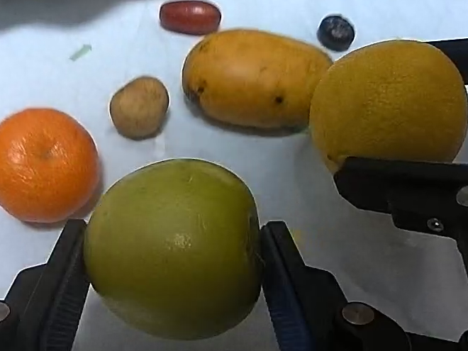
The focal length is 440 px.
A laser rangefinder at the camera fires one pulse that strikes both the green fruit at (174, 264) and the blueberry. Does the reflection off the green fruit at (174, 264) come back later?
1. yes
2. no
2
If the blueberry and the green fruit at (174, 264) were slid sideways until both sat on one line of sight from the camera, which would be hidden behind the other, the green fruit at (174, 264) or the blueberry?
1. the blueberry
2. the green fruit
1
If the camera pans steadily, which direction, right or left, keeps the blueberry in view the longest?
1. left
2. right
2
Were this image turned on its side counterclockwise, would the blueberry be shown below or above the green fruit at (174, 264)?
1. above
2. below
1
